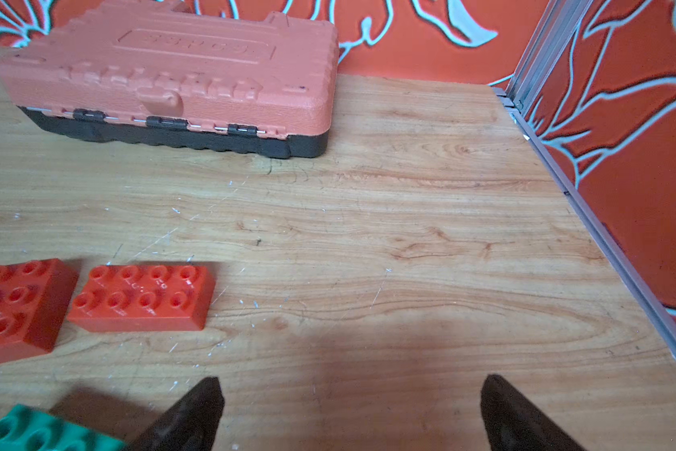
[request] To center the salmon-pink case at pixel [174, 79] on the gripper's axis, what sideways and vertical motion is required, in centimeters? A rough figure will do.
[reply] Go 14 centimeters to the left and 10 centimeters up.
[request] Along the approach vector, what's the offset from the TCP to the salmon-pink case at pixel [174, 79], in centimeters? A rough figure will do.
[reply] Approximately 18 centimeters.
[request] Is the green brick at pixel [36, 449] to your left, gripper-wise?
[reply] yep
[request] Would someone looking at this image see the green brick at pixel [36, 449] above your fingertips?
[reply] Nope.
